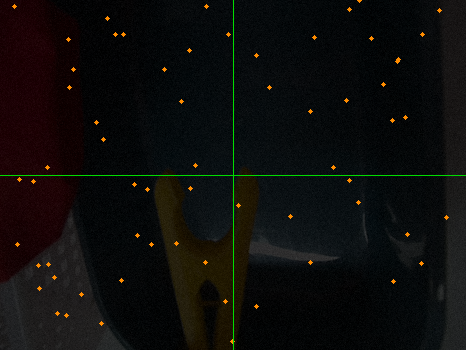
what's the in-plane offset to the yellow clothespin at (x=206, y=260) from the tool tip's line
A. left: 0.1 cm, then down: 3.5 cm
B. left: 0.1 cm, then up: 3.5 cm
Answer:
B.
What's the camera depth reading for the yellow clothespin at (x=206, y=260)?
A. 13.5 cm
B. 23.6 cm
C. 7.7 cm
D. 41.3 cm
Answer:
C.
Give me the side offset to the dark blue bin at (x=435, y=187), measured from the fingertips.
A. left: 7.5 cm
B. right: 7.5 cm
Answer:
B.
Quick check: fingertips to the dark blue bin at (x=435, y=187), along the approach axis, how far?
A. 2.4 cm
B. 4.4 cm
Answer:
A.
